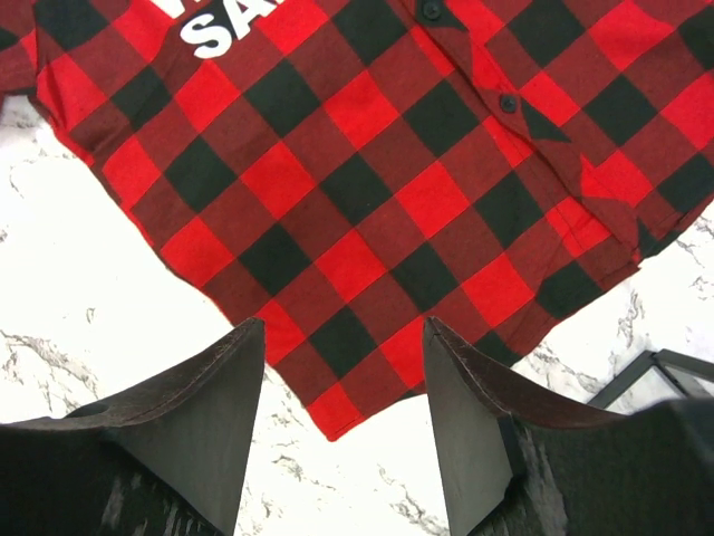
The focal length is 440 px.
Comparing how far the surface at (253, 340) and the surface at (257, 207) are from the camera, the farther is the surface at (257, 207).
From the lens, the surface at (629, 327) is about 12.5 inches away.
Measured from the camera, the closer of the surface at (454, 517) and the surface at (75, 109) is the surface at (454, 517).
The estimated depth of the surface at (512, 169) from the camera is 12.2 inches.
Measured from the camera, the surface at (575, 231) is 12.2 inches away.
